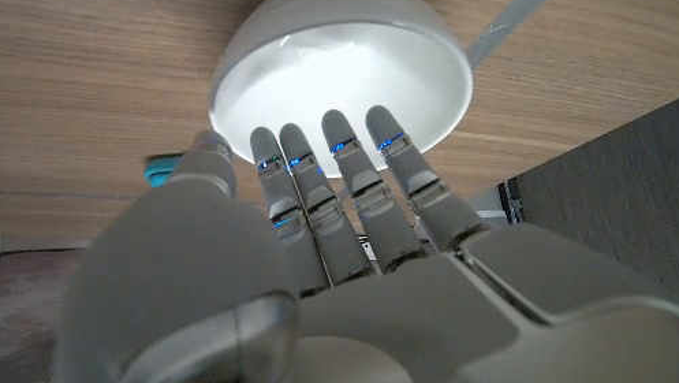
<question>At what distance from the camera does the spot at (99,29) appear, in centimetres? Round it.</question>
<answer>about 18 centimetres</answer>
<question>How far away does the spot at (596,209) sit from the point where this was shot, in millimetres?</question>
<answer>about 1517 millimetres</answer>
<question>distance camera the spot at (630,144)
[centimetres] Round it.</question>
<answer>about 146 centimetres</answer>
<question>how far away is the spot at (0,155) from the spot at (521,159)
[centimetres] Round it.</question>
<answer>about 60 centimetres</answer>
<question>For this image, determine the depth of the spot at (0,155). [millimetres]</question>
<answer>about 289 millimetres</answer>
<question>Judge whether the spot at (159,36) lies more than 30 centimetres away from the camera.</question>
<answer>no</answer>
